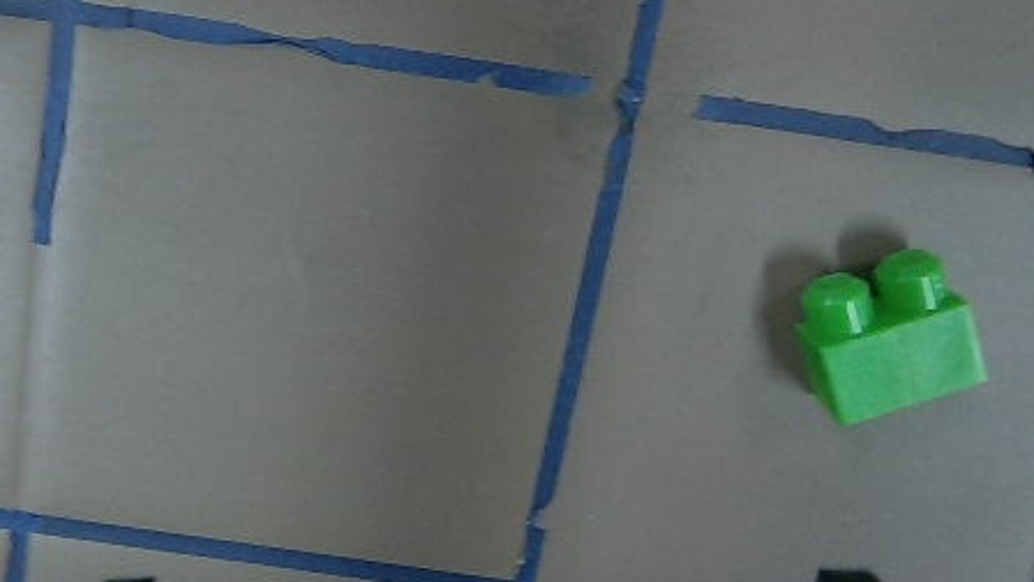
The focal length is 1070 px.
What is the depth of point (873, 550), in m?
0.496
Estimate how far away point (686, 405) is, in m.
0.478
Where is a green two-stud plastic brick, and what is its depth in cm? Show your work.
Position in the image: (892, 349)
Endpoints: (806, 360), (971, 308)
Size in pixels = √((971 - 806)² + (360 - 308)²) = 173 px
True size ≈ 6.7 cm
Distance = focal length × true size / size in pixels = 1070 × 6.7 / 173 = 41.4 cm
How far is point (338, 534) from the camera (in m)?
0.497
